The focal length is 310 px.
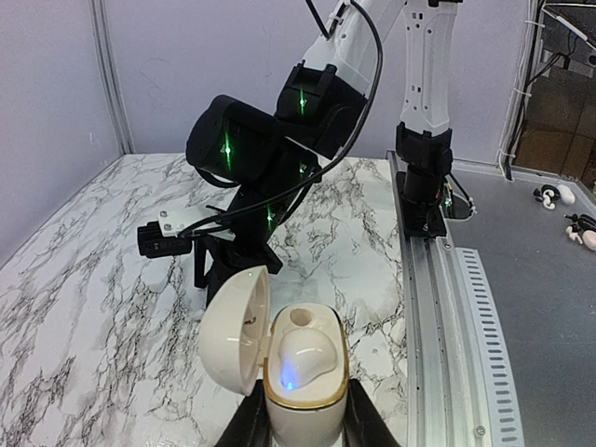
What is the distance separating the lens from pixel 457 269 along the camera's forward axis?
1.324 feet

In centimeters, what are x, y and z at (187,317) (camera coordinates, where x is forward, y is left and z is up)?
(35.2, 14.0, -10.5)

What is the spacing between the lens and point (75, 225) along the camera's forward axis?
20.01 inches

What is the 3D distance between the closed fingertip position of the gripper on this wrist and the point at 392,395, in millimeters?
225

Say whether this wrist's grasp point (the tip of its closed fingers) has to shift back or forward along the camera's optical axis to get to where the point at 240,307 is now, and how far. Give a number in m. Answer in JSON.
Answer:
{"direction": "back", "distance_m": 0.020}

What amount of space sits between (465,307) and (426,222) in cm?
16.4

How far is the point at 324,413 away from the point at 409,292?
1.102ft

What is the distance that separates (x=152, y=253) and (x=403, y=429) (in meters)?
0.289

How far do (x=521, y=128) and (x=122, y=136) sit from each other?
1.042 metres

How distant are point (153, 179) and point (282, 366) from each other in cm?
66.7

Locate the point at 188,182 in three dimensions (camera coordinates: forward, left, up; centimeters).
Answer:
(61.4, 23.7, 9.8)

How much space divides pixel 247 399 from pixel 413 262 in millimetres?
382

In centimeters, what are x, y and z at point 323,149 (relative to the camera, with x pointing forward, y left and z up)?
(28.5, -1.9, 7.4)

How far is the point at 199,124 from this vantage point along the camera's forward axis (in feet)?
0.862

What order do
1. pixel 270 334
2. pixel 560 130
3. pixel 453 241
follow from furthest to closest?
pixel 560 130 → pixel 453 241 → pixel 270 334

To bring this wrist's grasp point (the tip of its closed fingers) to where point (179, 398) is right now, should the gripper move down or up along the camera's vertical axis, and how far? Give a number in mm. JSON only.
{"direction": "down", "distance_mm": 116}

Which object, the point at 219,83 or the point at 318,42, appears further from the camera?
the point at 219,83

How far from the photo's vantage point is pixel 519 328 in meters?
0.317

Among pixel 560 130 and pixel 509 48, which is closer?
pixel 509 48

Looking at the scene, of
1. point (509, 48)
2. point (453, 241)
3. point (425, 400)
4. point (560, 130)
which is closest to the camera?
point (425, 400)

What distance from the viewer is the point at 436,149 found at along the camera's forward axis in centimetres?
41.9

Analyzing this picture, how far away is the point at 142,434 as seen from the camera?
23.4cm

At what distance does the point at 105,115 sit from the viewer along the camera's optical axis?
2.320ft

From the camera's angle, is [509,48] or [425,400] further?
[509,48]

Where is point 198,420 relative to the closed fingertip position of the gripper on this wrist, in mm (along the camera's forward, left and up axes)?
(159, 101, -129)

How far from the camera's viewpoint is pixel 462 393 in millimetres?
263

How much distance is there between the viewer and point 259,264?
315mm
